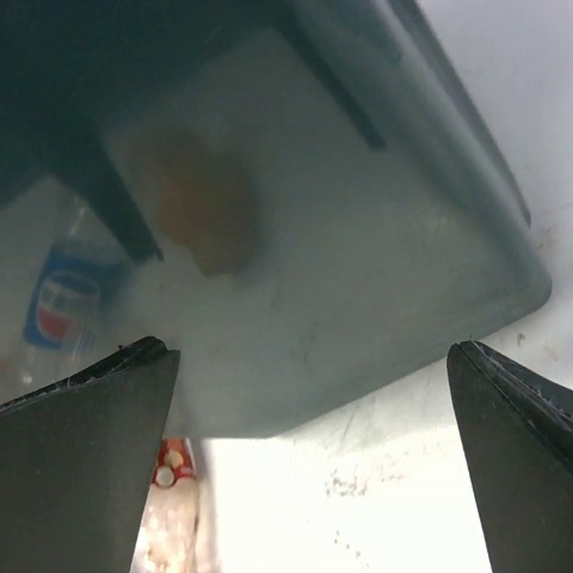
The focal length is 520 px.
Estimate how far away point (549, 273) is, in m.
0.27
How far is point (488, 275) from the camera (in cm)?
23.1
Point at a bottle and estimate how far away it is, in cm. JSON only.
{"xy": [66, 340], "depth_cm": 18.8}
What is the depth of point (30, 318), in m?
0.17
